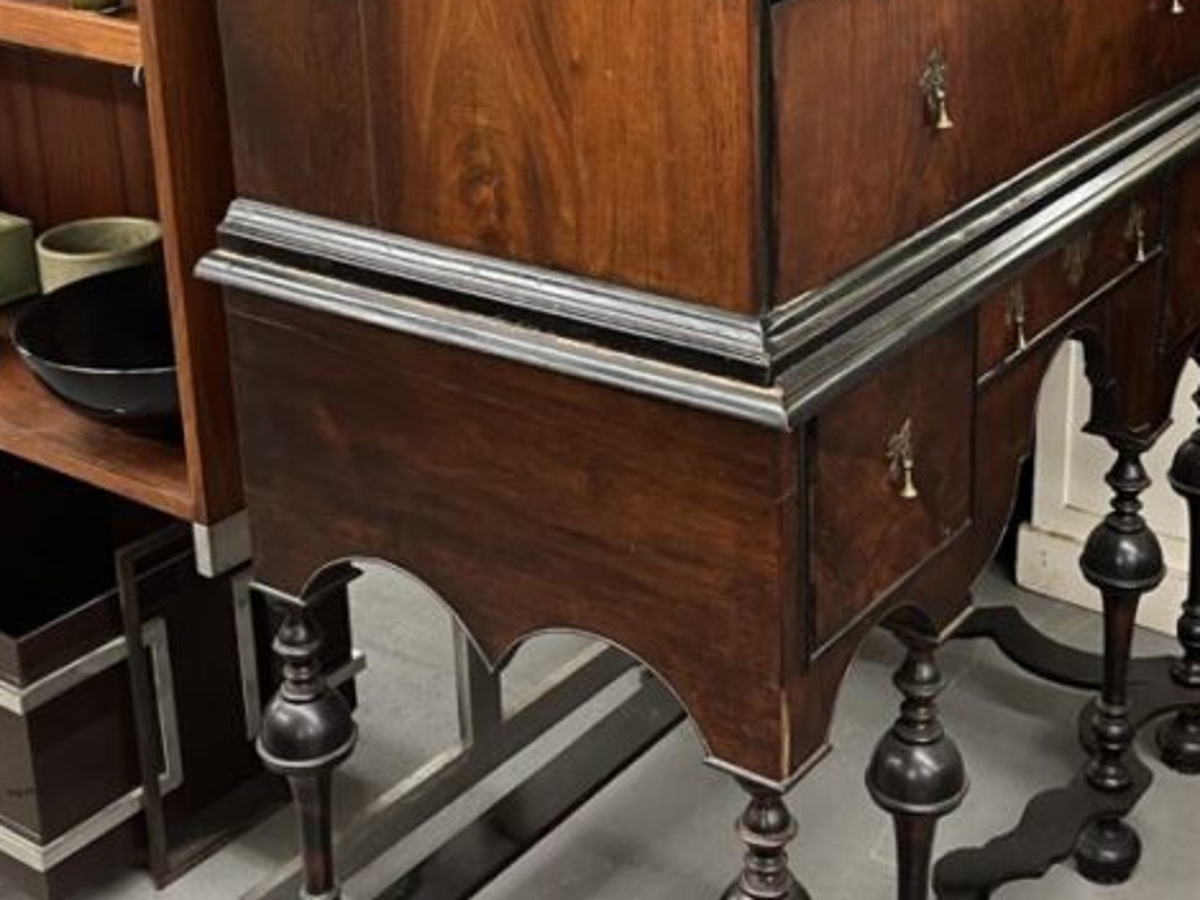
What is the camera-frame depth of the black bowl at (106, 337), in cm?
207.4
